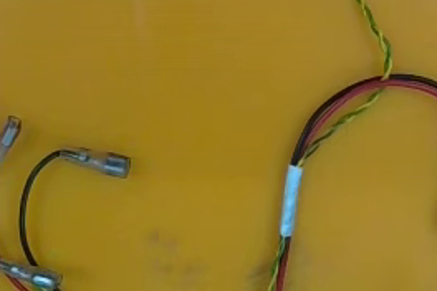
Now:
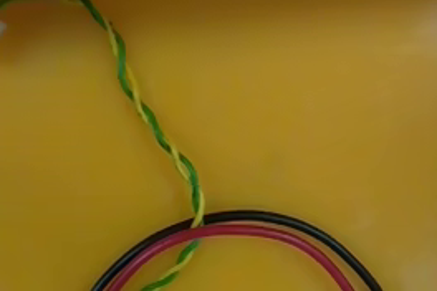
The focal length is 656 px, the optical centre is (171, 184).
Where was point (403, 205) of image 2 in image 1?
out of view
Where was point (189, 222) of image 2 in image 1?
[380, 77]
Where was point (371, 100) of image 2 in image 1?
out of view
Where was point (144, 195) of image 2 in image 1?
[356, 58]
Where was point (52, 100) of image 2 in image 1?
out of view
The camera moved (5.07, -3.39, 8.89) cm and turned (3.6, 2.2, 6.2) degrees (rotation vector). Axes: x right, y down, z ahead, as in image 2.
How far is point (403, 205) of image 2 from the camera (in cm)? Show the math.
Same point in image 1: out of view, so can't triangulate
Estimated depth ≈ 12.2 cm
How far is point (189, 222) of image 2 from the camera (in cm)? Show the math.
Same point in image 1: (380, 77)
Lens distortion: small
With the camera's turn undone = (380, 77) rotated by (-3.6, -2.2, -6.2) degrees = (341, 100)
Shift in x = 341 - 189 = 152 px
Pixels from centre = 341 - 171 = 170 px
Depth = (focal length * move right - pixels from centre * move ahead) / shift = (656 * 5.07 - 170 * 8.89) / 152 = (3325.92 - 1511.3) / 152 = 1814.62 / 152 = 11.9 cm
